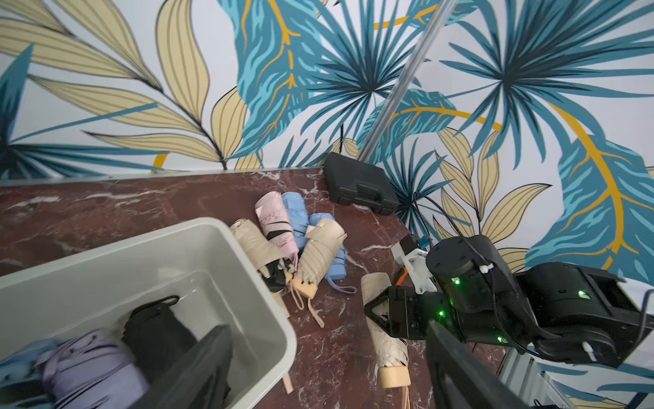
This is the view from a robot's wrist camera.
**Question:** Say whether the spot at (126, 62) is located less than 0.29 m from the camera that shot this. (yes/no)
**Answer:** No

**Question:** Say the depth of the spot at (540, 312). Reply in plain English.
**Answer:** Seen from the camera, the spot at (540, 312) lies at a depth of 0.233 m.

**Question:** Say which is nearer to the lens: the spot at (336, 264) or the spot at (417, 320). Reply in plain English.
**Answer:** For the spot at (336, 264) versus the spot at (417, 320), closer to the camera is the spot at (417, 320).

**Question:** Now determine: the spot at (370, 134) or the spot at (78, 155), which is farther from the camera? Reply in plain English.
**Answer:** Of the spot at (370, 134) and the spot at (78, 155), the more remote from the camera is the spot at (370, 134).

